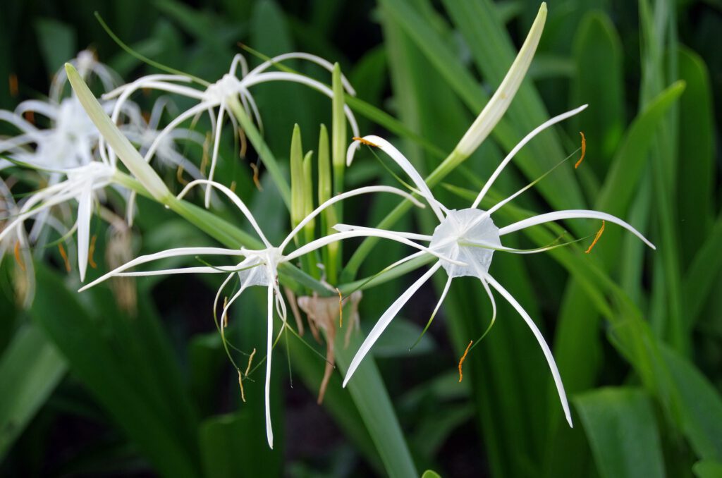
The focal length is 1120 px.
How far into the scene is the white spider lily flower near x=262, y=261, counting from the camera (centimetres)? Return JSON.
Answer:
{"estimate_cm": 48.9}
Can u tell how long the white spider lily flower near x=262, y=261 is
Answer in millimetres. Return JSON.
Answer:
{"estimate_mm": 166}
